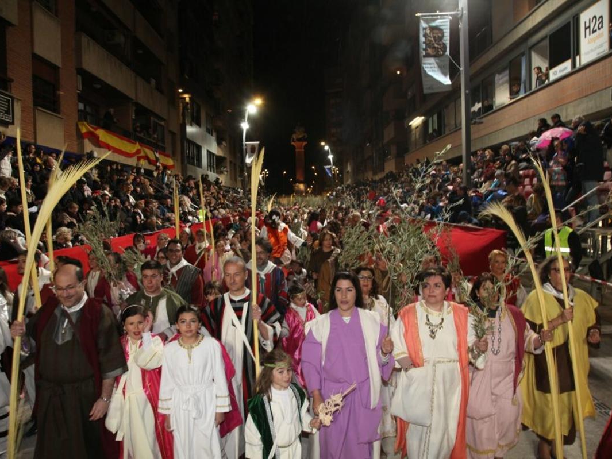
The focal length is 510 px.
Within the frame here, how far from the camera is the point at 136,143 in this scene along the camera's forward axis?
2245cm

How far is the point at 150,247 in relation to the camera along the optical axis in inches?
419

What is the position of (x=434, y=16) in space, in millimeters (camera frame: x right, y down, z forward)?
(3694, -6128, 14731)

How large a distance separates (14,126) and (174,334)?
12046mm

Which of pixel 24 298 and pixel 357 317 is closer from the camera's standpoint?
pixel 24 298

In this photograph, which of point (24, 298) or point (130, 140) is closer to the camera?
point (24, 298)

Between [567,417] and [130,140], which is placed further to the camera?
[130,140]

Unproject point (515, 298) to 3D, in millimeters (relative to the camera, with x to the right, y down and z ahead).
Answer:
(2441, 804, 5999)

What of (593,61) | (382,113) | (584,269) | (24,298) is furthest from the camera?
(382,113)

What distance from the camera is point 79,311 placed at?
4089mm

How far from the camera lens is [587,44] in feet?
51.7

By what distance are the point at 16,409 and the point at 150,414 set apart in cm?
106

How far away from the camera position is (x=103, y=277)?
6.76 meters

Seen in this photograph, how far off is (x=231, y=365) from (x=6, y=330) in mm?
2456

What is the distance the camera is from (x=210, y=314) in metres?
5.01

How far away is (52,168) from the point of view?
11969 mm

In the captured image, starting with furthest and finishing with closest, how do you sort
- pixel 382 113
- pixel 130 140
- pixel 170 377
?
pixel 382 113 > pixel 130 140 > pixel 170 377

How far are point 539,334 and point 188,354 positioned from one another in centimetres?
310

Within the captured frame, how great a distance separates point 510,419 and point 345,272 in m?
2.00

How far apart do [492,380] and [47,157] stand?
1200cm

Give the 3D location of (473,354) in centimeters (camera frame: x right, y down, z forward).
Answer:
(138, 103, 423)

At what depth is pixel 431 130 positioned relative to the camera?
35.4 metres

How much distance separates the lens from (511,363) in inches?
182
